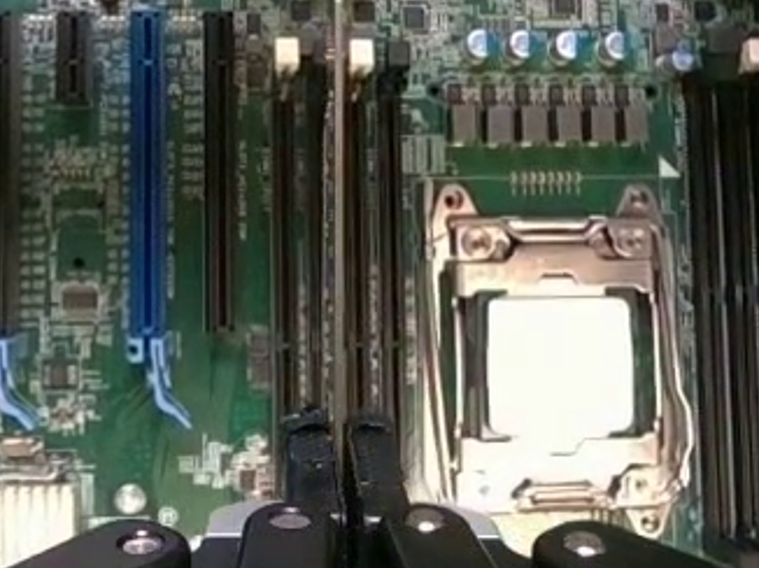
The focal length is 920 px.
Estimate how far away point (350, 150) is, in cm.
26.4
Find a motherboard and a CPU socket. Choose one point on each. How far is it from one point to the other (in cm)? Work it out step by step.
Motherboard: at (122, 175), depth ≈ 26.1 cm
CPU socket: at (557, 420), depth ≈ 25.7 cm
Gap across the image ≈ 14.1 cm
Depth gap = 26.1 - 25.7 = 0.4 cm
Total distance = √(gap across the image² + depth gap²) = √(14.1² + 0.4²) = 14.1 cm
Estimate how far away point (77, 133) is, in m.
0.261
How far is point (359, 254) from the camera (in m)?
0.261
